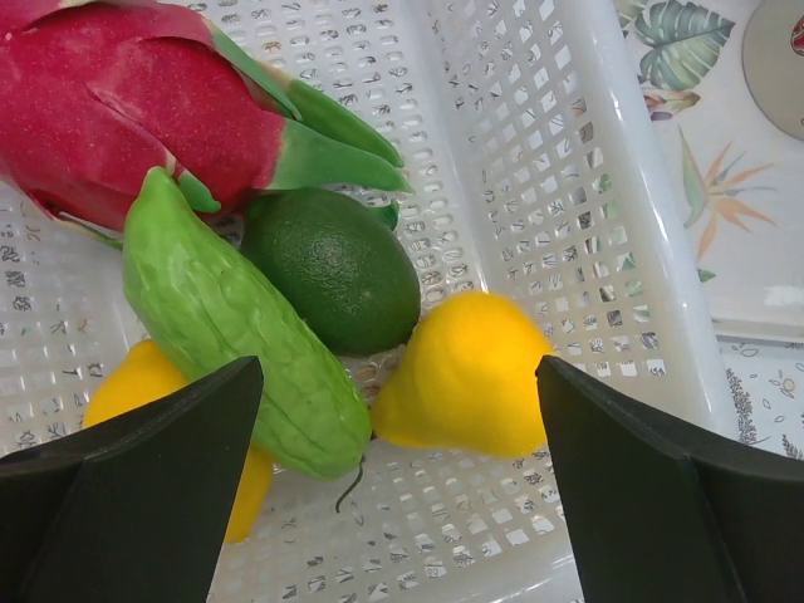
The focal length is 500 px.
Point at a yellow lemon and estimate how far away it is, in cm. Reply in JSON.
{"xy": [461, 388], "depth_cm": 18.9}
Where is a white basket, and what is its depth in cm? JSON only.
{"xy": [506, 99], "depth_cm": 22.6}
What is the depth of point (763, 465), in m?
0.069
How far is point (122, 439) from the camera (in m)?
0.085
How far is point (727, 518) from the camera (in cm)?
6.2
